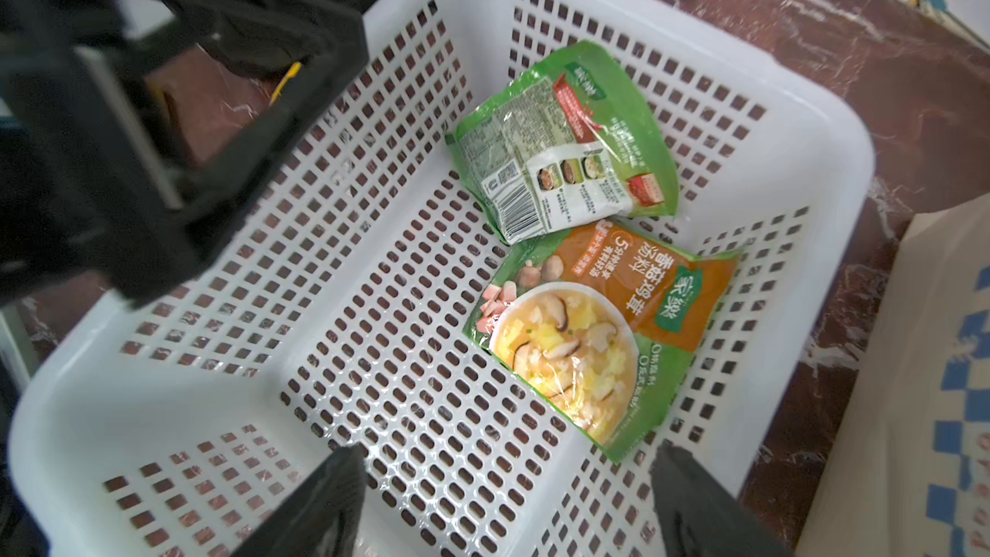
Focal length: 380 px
Prompt: Right or left: which way to slide the gripper toward the green packet at (560, 147)?
Response: right

Prompt: How big is the sideways gap from the hand to the orange packet at (595, 323), and which way in centimeters?
Response: right 5

Prompt: My fingers vs the basket at (153, 415): how far apart, left to right in centimeters?
Response: left 19

